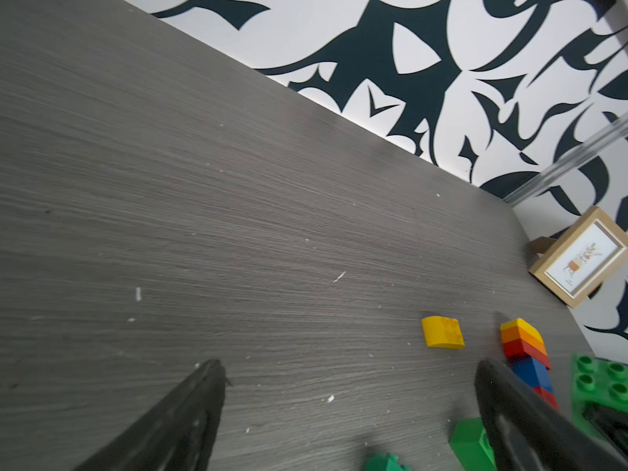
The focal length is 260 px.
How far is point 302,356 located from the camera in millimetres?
249

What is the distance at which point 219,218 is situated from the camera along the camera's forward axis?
283mm

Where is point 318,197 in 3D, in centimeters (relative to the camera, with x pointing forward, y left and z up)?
(37.1, -0.8, 5.1)

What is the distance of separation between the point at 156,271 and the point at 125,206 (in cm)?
6.3

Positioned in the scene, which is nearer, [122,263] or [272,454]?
[272,454]

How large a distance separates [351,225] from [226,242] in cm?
17.3

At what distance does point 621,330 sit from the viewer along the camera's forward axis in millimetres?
562

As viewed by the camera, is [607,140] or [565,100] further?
[607,140]

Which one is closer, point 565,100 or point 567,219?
point 565,100

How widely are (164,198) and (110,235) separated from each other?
0.053 metres

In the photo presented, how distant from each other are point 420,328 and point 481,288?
0.679 ft

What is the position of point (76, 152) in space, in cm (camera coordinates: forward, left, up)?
(25.4, 20.3, 6.8)

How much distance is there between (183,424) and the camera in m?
0.081

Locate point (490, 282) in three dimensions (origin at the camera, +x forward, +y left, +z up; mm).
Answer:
(475, -342, -86)

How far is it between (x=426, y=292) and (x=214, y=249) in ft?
0.946

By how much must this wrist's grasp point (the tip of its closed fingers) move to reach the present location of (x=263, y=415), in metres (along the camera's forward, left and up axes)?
(0.117, 0.049, -0.082)

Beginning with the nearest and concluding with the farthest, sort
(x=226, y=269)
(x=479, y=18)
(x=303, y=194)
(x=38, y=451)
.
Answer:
(x=38, y=451)
(x=226, y=269)
(x=303, y=194)
(x=479, y=18)

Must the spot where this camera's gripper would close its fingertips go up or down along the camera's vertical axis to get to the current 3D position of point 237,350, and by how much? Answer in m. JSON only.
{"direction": "down", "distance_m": 0.041}

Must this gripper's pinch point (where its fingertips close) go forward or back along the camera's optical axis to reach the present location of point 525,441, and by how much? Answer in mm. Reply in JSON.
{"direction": "back", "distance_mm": 30}

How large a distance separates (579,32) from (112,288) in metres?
0.857

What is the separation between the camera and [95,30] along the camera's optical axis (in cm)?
33.9

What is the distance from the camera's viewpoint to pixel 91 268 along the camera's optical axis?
0.704 ft

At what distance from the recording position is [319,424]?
22.6cm

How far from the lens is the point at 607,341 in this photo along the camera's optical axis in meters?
0.581

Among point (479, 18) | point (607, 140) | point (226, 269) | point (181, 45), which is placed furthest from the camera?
point (607, 140)

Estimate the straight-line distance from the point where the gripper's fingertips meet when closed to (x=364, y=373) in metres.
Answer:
0.194

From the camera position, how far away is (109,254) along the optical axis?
22.5 centimetres
